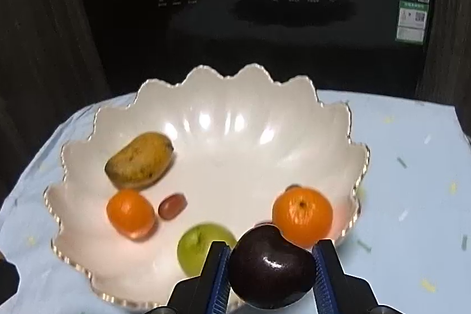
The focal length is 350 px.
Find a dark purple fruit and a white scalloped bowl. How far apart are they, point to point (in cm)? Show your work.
Dark purple fruit: pixel (270, 273), depth ≈ 10.6 cm
White scalloped bowl: pixel (248, 134), depth ≈ 37.6 cm
Offset in the image plane ≈ 6.7 cm
Depth offset = 37.6 - 10.6 = 27.0 cm
Distance = √(offset in the image plane² + depth offset²) = √(6.7² + 27.0²) = 27.8 cm
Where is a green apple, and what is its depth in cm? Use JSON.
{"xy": [195, 243], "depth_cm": 24.2}
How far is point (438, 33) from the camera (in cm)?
44.7
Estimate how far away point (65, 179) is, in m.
0.28
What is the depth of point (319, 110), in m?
0.34
